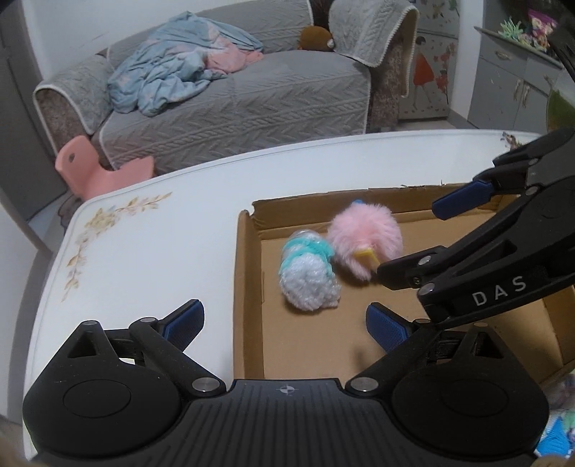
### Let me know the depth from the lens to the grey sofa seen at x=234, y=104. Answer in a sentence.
Relative to the camera, the grey sofa seen at x=234, y=104 sits at a depth of 90.1 centimetres.

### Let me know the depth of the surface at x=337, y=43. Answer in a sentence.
Relative to the camera, the surface at x=337, y=43 sits at a depth of 104.0 centimetres.

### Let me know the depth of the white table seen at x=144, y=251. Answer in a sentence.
Relative to the camera, the white table seen at x=144, y=251 sits at a depth of 30.2 centimetres.

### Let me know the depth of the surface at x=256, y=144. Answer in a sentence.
Relative to the camera, the surface at x=256, y=144 sits at a depth of 104.5 centimetres.

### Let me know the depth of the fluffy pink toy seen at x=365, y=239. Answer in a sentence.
Relative to the camera, the fluffy pink toy seen at x=365, y=239 sits at a depth of 22.1 centimetres.

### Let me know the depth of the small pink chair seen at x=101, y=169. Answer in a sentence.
Relative to the camera, the small pink chair seen at x=101, y=169 sits at a depth of 87.2 centimetres.

